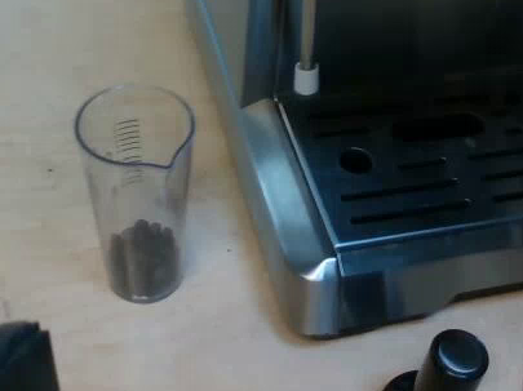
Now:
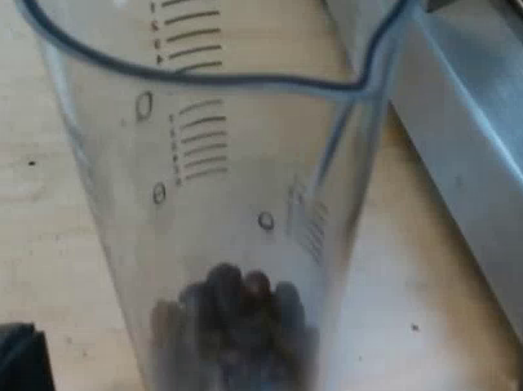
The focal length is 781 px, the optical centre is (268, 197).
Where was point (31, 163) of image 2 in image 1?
[49, 170]
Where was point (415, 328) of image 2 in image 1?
[230, 253]
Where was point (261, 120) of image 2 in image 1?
[146, 174]
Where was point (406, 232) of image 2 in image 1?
[233, 210]
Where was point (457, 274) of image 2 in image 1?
[254, 230]
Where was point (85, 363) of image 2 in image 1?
[80, 263]
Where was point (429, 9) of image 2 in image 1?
[241, 107]
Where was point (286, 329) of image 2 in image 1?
[161, 242]
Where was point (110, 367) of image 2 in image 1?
[91, 265]
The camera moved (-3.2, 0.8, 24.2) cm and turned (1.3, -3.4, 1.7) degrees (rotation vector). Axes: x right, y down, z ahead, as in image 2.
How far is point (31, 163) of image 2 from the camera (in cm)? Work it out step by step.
In image 1: (49, 170)
Lens distortion: small
Corrected for the turn = (49, 170) rotated by (-1.3, 3.4, -1.7) degrees = (98, 194)
Shift in x = 98 − 31 = 67 px
Pixels from centre = 98 − 268 = -170 px
Depth = (focal length × move right − pixels from centre × move ahead) ÷ shift = (781 × (-3.2) − (-170) × 24.2) ÷ 67 = (-2499.2 − (-4114)) ÷ 67 = 1614.8 ÷ 67 = 24.1 cm
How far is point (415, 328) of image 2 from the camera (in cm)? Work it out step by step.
In image 1: (230, 253)
Lens distortion: small
Corrected for the turn = (230, 253) rotated by (-1.3, 3.4, -1.7) degrees = (278, 271)
Shift in x = 278 − 415 = -137 px
Pixels from centre = 278 − 268 = 10 px
Depth = (focal length × move right − pixels from centre × move ahead) ÷ shift = (781 × (-3.2) − 10 × 24.2) ÷ (-137) = (-2499.2 − 242) ÷ (-137) = -2741.2 ÷ (-137) = 20.0 cm
